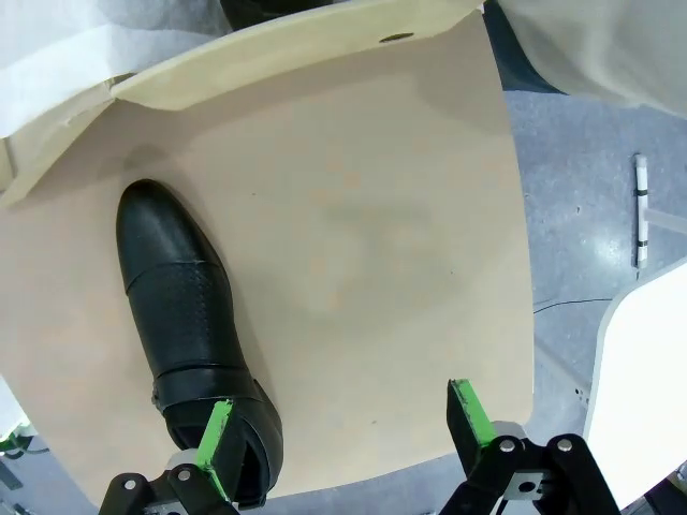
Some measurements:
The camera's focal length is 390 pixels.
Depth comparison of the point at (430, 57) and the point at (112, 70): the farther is the point at (430, 57).
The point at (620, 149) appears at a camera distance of 121.9 cm.
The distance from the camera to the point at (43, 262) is 29.2 cm.
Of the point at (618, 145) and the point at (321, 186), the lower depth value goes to the point at (321, 186).
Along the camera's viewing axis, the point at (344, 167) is 29.7 cm out.
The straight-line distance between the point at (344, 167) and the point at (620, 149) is 148.6 cm.
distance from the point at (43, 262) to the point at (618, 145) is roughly 171.5 cm
